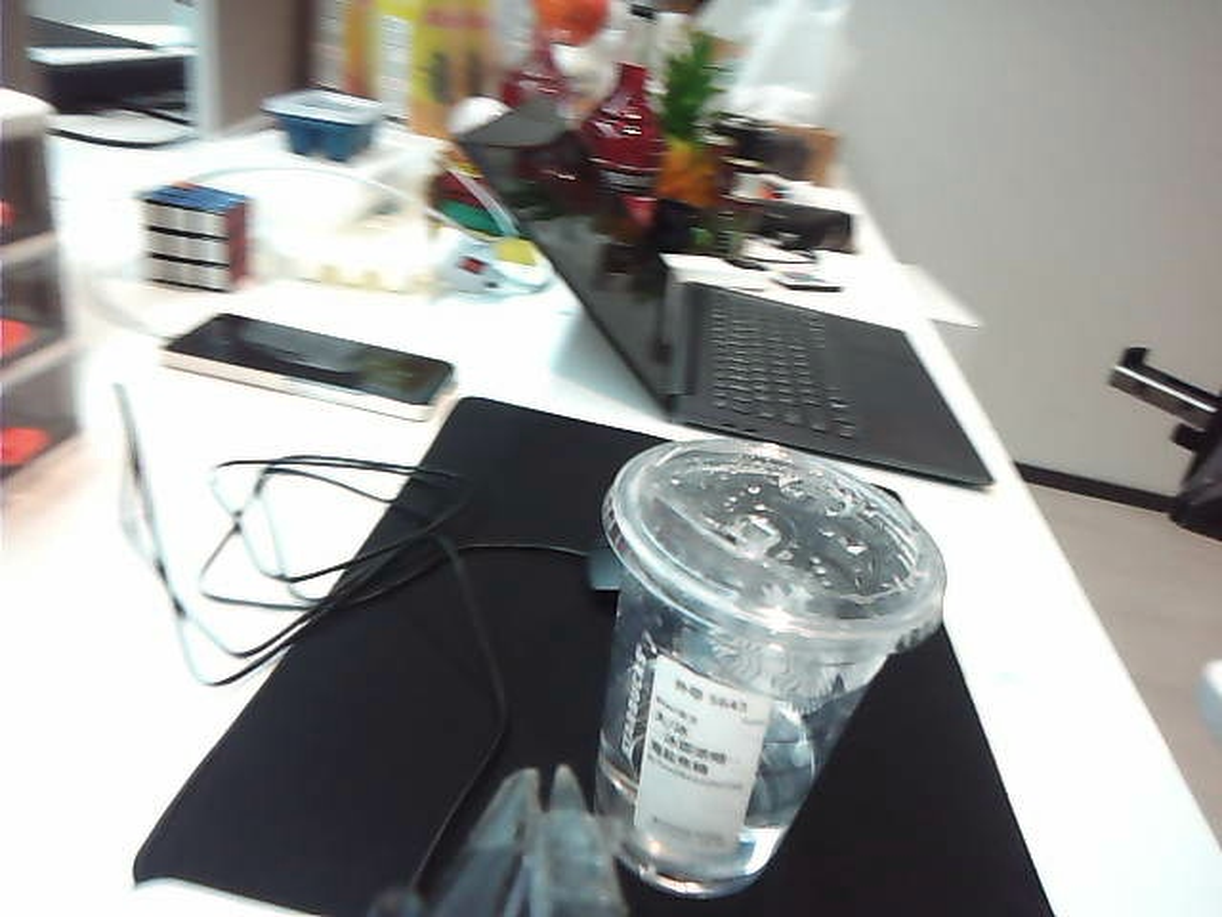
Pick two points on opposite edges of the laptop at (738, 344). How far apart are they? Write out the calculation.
Real size ≈ 34.6 cm
Endpoints: (493, 188), (955, 483)
Apparent size = √((955 - 493)² + (483 - 188)²) = 548 px
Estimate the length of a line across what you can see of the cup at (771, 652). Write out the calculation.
Real size ≈ 13.1 cm
Endpoints: (765, 866), (777, 446)
Apparent size = √((777 - 765)² + (866 - 446)²) = 420 px
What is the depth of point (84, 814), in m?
0.260
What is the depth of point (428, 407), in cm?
50.7
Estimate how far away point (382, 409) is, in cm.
50.6
